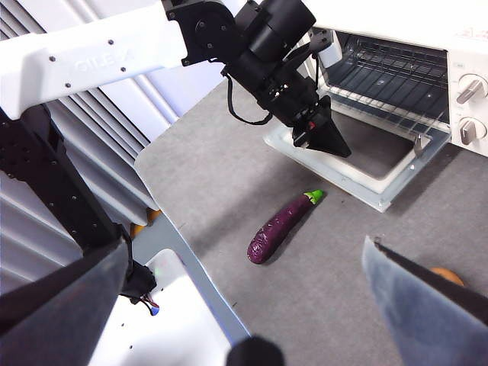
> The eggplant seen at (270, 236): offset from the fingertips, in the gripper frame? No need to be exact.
Right by 34 millimeters; down by 210 millimeters; forward by 369 millimeters.
